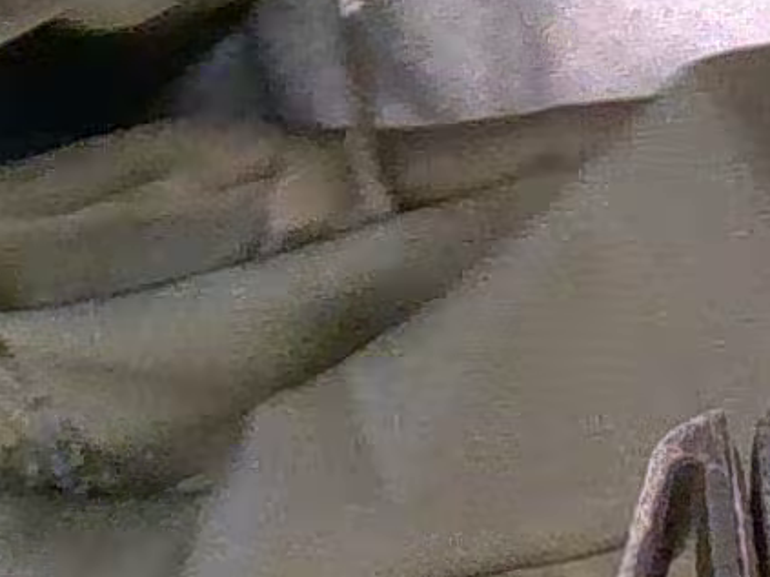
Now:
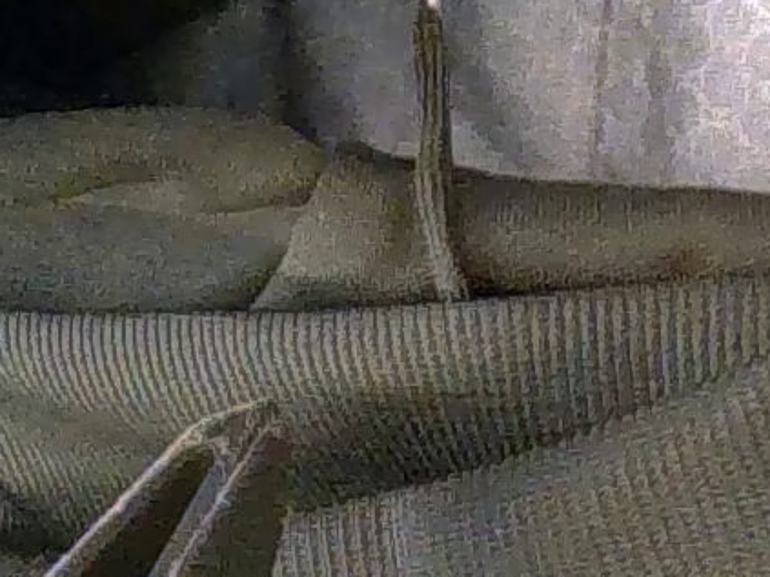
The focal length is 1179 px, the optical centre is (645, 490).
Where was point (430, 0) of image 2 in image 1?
[346, 12]
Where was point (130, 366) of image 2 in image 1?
[173, 323]
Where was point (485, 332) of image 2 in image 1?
[414, 234]
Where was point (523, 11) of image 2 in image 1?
[424, 9]
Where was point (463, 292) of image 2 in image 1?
[395, 210]
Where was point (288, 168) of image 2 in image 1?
[262, 150]
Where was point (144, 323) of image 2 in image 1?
[178, 288]
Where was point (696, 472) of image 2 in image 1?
[553, 285]
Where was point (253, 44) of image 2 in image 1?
[230, 78]
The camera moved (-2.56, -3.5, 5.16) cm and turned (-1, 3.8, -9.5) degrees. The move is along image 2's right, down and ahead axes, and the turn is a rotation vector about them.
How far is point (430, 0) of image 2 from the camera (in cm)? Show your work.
Same point in image 1: (346, 12)
Lens distortion: small
Without the rotation = (346, 12) rotated by (1, -3.8, 9.5) degrees = (347, -71)
Shift in x = 347 - 430 = -83 px
Pixels from centre = 347 - 645 = -298 px
Depth = (focal length * move right - pixels from centre * move ahead) / shift = (1179 * (-2.56) - (-298) * 5.16) / (-83) = (-3018.24 - (-1537.68)) / (-83) = -1480.56 / (-83) = 17.8 cm
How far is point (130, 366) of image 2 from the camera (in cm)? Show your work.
Same point in image 1: (173, 323)
Lens distortion: small
Without the rotation = (173, 323) rotated by (1, -3.8, 9.5) degrees = (116, 212)
Shift in y = 212 - 366 = -154 px
Pixels from centre = 212 - 490 = -278 px
Depth = (focal length * move down - pixels from centre * move ahead) / shift = (1179 * (-3.5) - (-278) * 5.16) / (-154) = (-4126.5 - (-1434.48)) / (-154) = -2692.02 / (-154) = 17.5 cm
